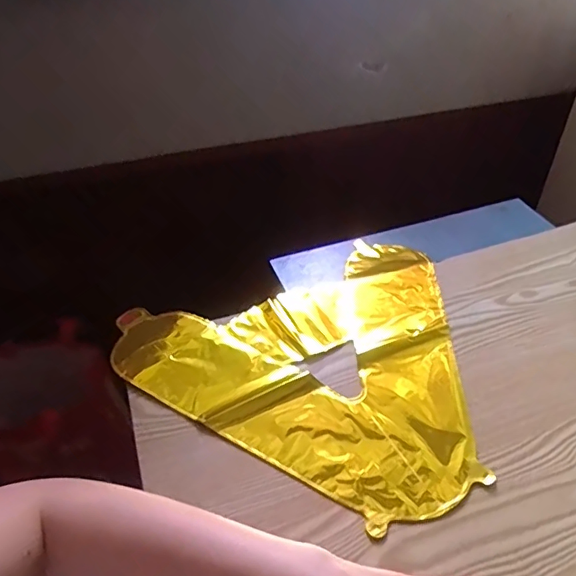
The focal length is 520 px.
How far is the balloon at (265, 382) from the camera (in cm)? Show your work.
Endpoints: (112, 368), (435, 272)
Actual size ≈ 34.2 cm
Size in pixels = √((435 − 112)² + (368 − 272)²) = 337 px
Distance = focal length × actual size / size in pixels = 520 × 34.2 / 337 = 52.8 cm
